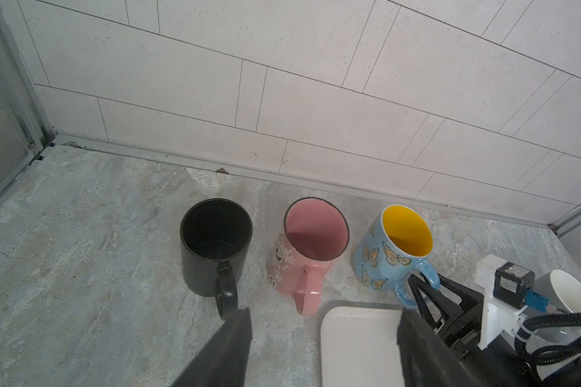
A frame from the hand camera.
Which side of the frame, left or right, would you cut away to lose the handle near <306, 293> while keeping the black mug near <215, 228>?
right

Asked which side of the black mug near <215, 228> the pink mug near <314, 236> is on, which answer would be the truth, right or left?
right

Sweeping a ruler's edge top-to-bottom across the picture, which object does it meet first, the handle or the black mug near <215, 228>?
the black mug

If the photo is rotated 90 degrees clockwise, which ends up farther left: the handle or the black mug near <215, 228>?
the handle

